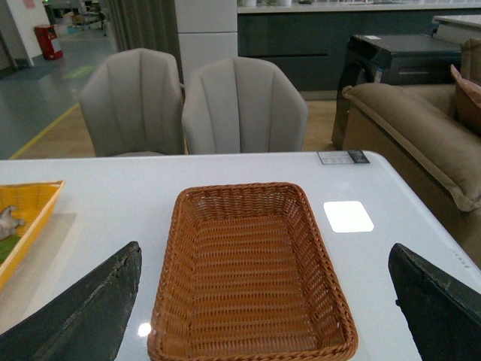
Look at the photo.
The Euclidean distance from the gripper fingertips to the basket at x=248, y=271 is 41.0 cm.
